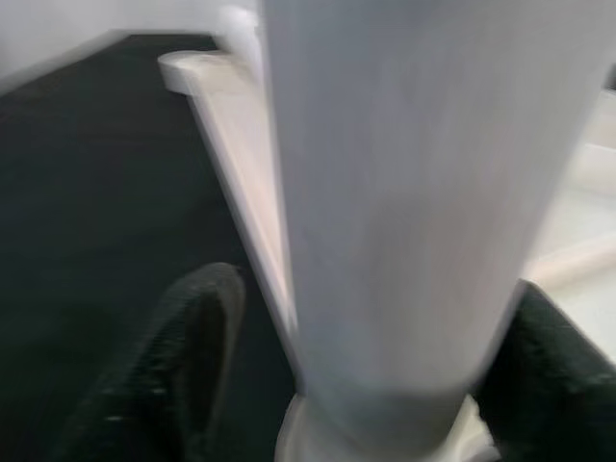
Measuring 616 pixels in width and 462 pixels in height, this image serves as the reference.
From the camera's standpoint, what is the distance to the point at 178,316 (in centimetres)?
7.1

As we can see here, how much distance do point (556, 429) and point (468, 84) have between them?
0.182 ft

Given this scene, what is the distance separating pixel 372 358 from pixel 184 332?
1.29 inches

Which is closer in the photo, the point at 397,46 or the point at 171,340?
the point at 397,46

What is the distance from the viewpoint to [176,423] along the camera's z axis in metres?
0.065

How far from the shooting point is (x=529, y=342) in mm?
63

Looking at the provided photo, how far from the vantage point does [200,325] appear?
0.241 ft

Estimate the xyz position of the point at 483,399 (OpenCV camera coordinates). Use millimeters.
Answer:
(32, 32, 71)

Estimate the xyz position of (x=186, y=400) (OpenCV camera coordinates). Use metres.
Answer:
(-0.022, 0.030, 0.067)

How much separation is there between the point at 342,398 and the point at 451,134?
0.153 feet

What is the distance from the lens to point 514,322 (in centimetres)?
6.5

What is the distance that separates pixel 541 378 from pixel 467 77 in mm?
50

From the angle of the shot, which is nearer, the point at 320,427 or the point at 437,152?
the point at 437,152

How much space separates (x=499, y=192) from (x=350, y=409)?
0.143 feet

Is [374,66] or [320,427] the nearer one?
[374,66]

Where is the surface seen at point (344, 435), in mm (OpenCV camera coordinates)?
(6, 38, 70)

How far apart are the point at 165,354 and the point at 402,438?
0.044 meters

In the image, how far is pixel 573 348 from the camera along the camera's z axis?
2.41 inches

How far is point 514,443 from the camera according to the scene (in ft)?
0.219

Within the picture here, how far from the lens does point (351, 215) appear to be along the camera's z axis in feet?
0.177

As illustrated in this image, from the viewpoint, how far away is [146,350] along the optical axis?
0.063 metres
